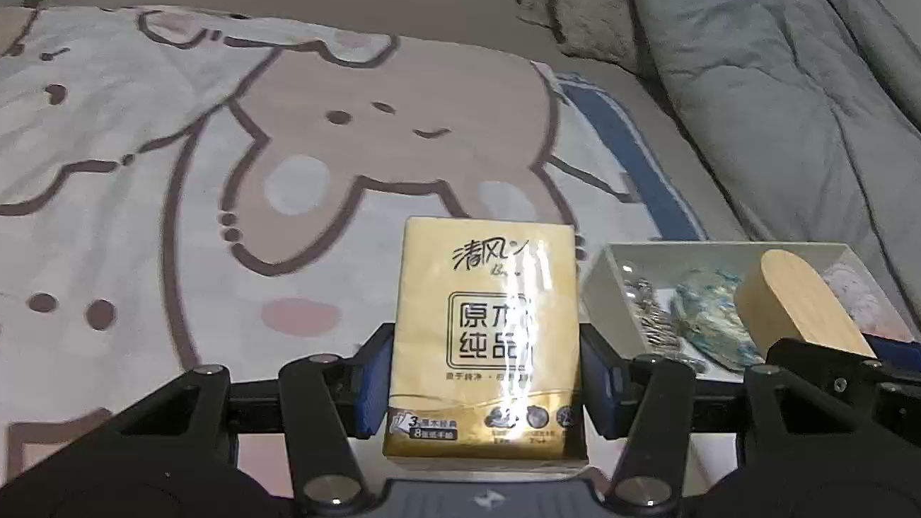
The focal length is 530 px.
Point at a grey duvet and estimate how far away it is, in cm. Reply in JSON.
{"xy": [828, 132], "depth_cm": 55.1}
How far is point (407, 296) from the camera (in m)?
0.141
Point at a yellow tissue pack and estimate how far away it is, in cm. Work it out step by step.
Position in the image: (487, 327)
Edge pixels: (394, 336), (578, 345)
Size in the image = √((578 − 394)² + (345 − 336)²) = 184 px
Actual size ≈ 4.8 cm
Depth = focal length × actual size / size in the image = 530 × 4.8 / 184 = 13.8 cm
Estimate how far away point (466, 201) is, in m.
0.420
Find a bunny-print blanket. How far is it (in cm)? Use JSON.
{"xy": [153, 192], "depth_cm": 32.3}
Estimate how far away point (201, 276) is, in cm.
29.2
